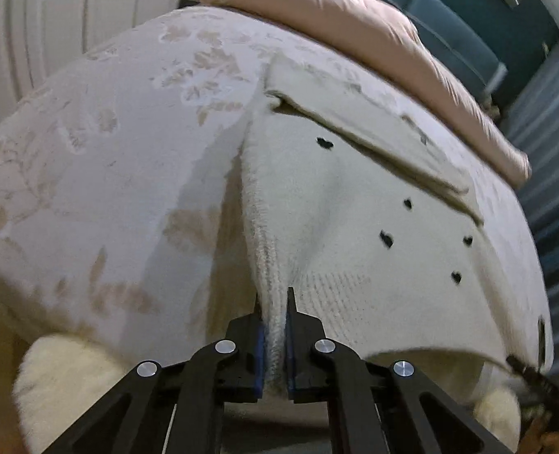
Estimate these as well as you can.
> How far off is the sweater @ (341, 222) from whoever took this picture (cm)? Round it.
I'd say 24 centimeters.
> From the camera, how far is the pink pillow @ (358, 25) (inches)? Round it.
Maybe 23 inches.
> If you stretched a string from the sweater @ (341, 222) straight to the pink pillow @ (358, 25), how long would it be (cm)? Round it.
They're about 75 centimeters apart.
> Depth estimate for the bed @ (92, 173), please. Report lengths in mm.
Roughly 186 millimeters.
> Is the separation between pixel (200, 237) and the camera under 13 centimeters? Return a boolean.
false
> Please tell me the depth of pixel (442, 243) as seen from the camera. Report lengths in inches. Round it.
I'd estimate 12 inches.
